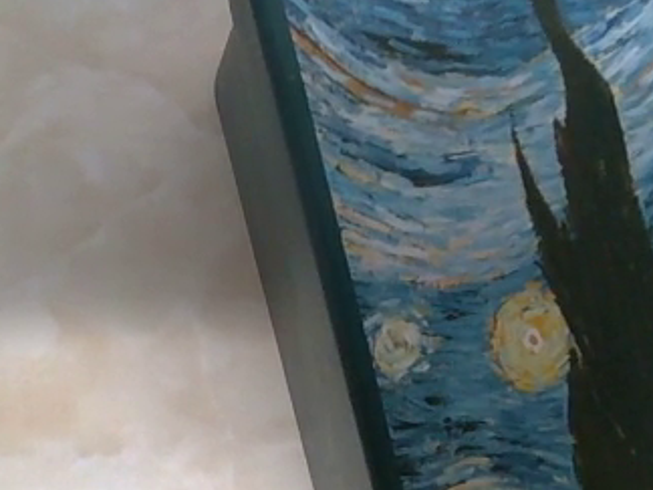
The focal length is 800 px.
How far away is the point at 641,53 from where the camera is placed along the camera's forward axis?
0.306ft

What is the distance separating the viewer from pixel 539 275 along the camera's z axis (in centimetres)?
9.0

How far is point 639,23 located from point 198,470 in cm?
11.0

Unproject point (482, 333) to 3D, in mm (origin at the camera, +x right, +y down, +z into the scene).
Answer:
(17, 10, 88)

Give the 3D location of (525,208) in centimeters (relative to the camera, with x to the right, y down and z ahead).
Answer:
(2.2, -0.4, 9.0)

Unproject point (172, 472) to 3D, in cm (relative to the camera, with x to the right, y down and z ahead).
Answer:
(-3.0, 4.5, 15.2)

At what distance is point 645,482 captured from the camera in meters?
0.092

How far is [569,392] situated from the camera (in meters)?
0.090

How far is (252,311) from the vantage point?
0.513 feet

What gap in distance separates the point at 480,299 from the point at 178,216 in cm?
8.1

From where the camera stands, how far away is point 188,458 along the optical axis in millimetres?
153

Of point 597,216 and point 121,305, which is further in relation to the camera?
point 121,305

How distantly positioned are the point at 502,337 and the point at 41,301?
0.095 metres

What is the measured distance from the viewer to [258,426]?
0.156 metres

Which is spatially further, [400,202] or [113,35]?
[113,35]

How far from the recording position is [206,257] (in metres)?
0.155

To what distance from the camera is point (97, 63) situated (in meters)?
0.152

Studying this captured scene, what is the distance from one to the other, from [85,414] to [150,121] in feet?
0.189

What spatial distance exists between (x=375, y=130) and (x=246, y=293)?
0.076 meters

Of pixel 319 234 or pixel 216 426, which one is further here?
pixel 216 426

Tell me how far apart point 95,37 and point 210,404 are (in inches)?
2.92
